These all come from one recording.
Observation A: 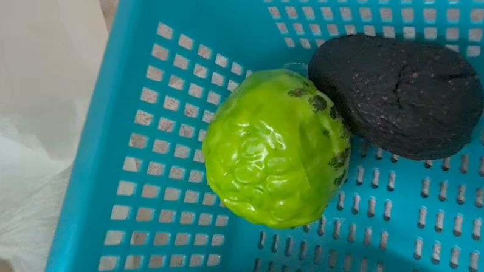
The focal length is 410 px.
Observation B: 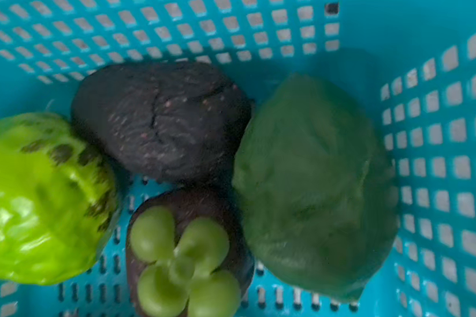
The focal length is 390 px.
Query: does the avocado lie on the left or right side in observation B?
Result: Left
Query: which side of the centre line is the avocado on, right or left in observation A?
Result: Right
